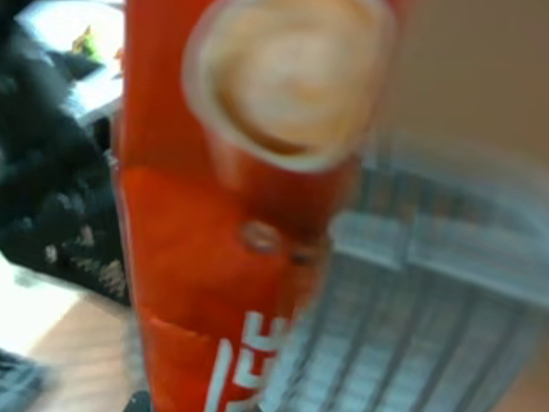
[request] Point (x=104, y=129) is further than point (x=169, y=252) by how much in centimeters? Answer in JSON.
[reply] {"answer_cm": 22.3}
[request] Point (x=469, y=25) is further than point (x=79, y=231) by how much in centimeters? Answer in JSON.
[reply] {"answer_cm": 50.1}
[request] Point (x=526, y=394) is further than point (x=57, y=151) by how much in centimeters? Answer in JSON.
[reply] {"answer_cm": 57.0}
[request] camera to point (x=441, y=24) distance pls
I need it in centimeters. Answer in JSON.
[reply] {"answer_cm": 75.3}
